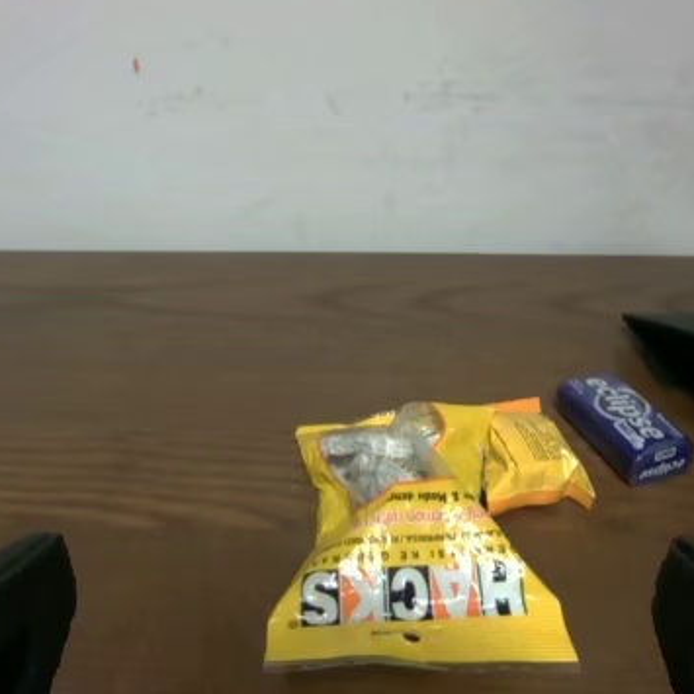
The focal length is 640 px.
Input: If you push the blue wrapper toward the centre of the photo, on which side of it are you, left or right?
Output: right
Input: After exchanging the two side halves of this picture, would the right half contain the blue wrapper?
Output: no
